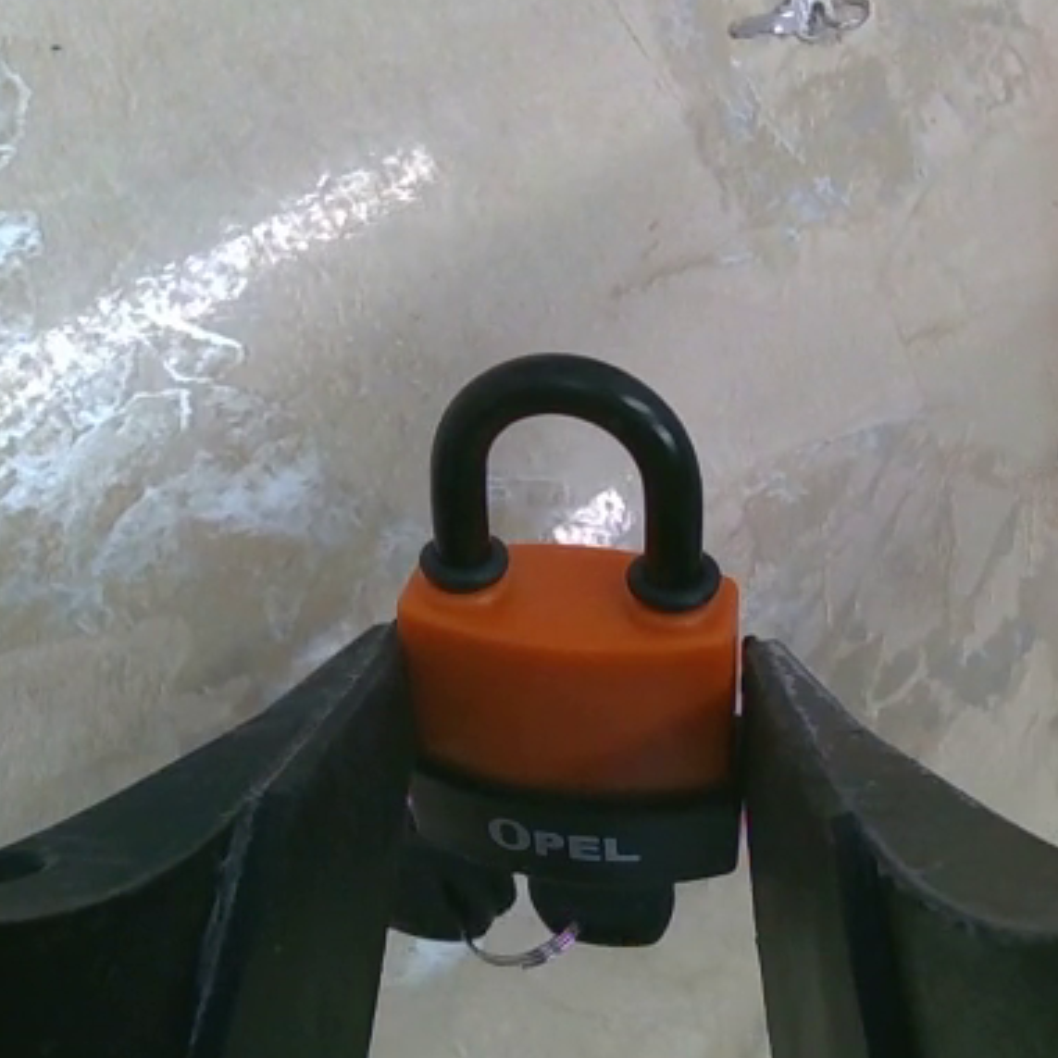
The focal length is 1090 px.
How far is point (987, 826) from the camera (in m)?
0.083
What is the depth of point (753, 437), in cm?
28.4
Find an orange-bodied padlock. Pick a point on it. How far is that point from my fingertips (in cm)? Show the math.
Where the fingertips would meet: pixel (577, 654), depth ≈ 14.8 cm
Orange-bodied padlock: pixel (573, 667), depth ≈ 12.9 cm
Ahead = object depth - fingertip depth = 12.9 - 14.8 = -1.9 cm
Right of the fingertips ≈ 0.1 cm
Down from the fingertips ≈ -0.2 cm
Distance = sqrt(ahead^2 + right^2 + down^2) = sqrt((-1.9)^2 + 0.1^2 + (-0.2)^2) = 1.9 cm
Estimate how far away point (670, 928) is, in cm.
26.6
